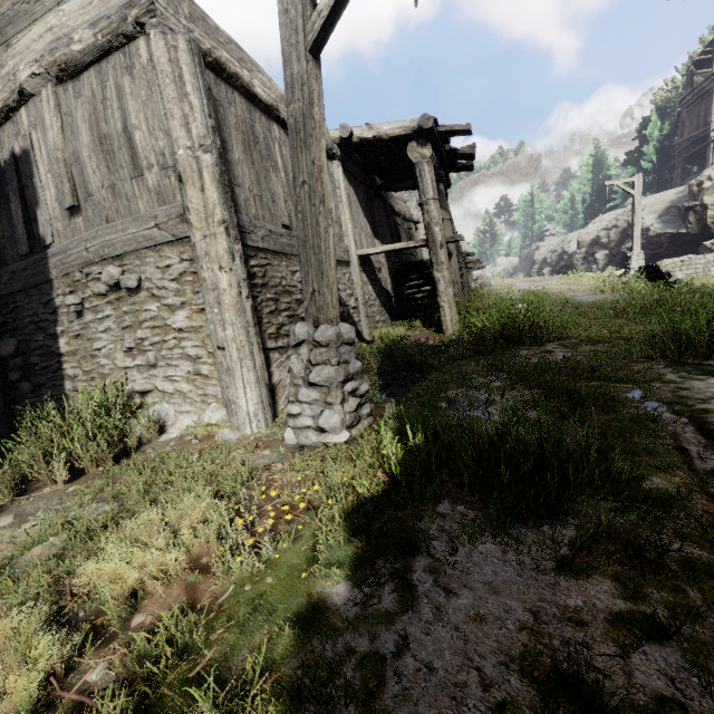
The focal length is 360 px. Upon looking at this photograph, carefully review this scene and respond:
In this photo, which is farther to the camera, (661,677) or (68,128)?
(68,128)

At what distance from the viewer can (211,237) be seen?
4.14 metres

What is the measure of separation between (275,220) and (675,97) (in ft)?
141

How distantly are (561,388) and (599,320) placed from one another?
181 inches

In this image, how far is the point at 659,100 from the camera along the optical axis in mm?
30875

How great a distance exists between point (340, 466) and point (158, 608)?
1606mm

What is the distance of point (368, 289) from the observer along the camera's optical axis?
9.83m

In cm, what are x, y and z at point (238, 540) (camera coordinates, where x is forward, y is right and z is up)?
(236, -79, -121)

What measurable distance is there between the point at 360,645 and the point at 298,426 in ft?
7.94

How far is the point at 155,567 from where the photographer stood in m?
2.19

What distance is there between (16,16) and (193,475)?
7005 mm

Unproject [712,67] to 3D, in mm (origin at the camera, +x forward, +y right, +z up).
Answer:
(22109, 22006, 17929)

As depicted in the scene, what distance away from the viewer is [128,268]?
15.7ft

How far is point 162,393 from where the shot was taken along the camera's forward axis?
4.79 m

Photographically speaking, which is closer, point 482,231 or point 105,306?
point 105,306

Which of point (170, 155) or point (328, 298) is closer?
point (328, 298)

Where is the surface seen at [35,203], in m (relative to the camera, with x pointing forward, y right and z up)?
(5.21, -4.70, 2.24)

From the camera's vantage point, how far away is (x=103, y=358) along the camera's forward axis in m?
5.19

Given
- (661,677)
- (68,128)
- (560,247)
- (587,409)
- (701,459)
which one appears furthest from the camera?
(560,247)

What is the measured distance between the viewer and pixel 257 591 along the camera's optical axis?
2014 mm

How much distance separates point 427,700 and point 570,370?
443 cm

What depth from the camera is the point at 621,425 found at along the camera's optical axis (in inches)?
125

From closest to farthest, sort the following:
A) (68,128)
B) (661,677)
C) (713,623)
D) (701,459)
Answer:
(661,677) < (713,623) < (701,459) < (68,128)
